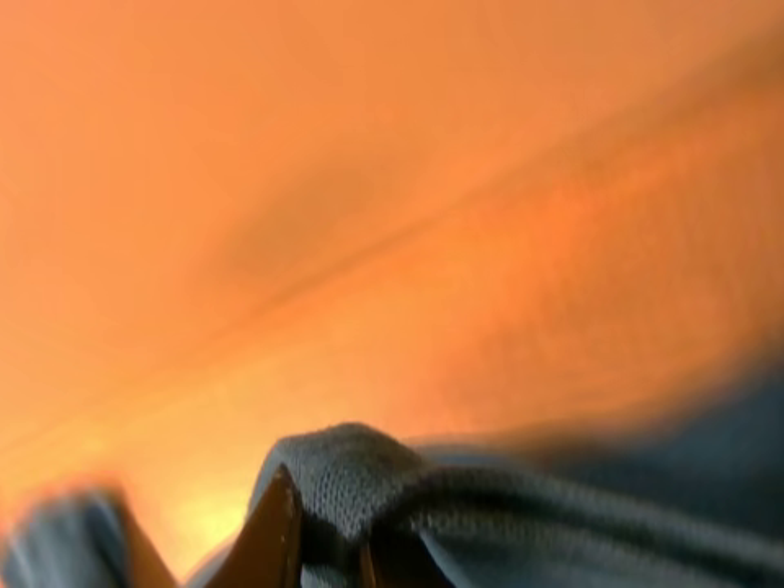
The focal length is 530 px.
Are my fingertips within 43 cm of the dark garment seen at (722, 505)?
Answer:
Yes
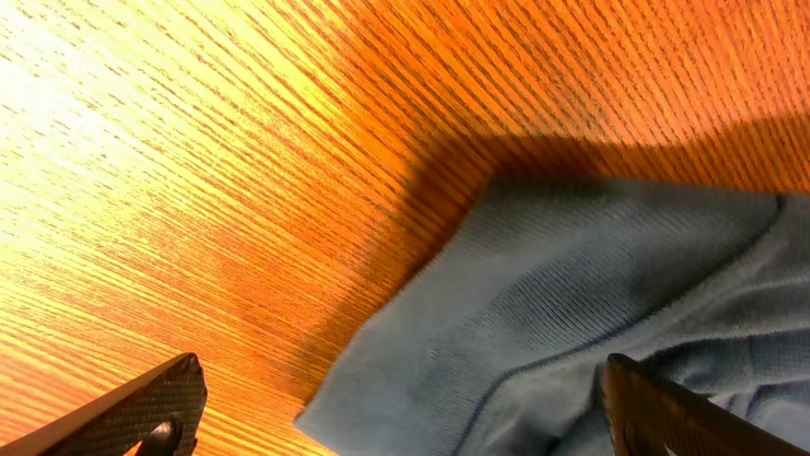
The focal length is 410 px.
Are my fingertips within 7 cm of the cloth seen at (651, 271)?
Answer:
No
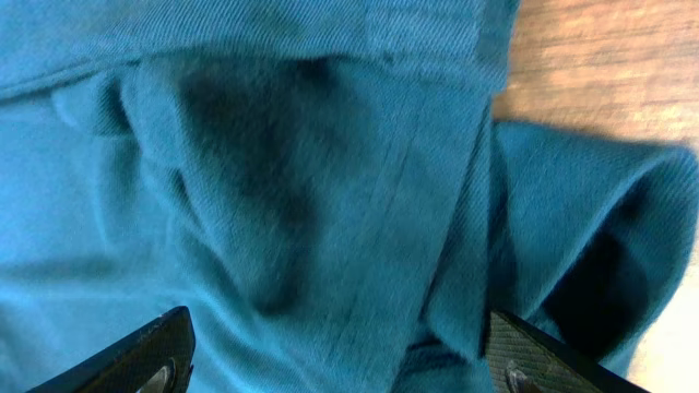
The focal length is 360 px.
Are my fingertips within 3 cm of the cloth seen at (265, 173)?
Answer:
No
